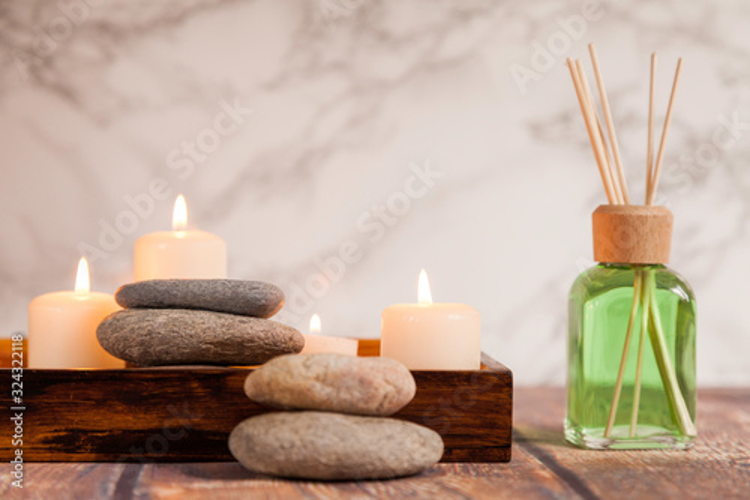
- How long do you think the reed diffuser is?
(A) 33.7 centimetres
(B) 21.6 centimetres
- B
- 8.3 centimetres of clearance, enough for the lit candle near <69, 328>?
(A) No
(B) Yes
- B
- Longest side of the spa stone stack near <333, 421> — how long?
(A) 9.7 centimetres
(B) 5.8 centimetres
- A
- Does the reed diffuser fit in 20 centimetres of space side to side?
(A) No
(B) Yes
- B
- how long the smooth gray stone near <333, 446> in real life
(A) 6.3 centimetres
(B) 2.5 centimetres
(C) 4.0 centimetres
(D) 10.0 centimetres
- D
